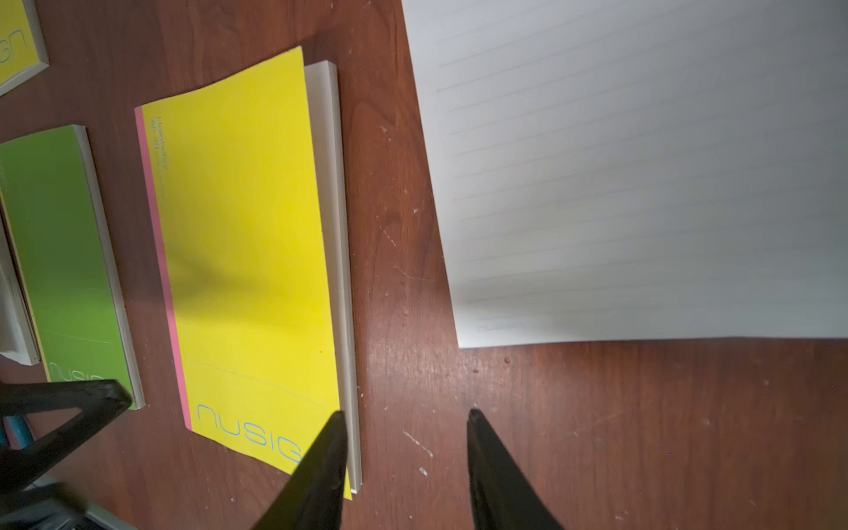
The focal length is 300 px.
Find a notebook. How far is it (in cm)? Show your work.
Position in the image: (240, 142)
Edge pixels: (234, 75), (262, 460)
Size in pixels = sqrt((262 - 234)^2 + (460 - 75)^2) = 386 px
Actual size: about 21.8 cm
Distance from the camera = focal length * actual size / size in pixels = 300 * 21.8 / 386 = 16.9 cm
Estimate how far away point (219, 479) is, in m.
0.224
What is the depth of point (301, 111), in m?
0.141
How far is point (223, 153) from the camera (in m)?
0.164
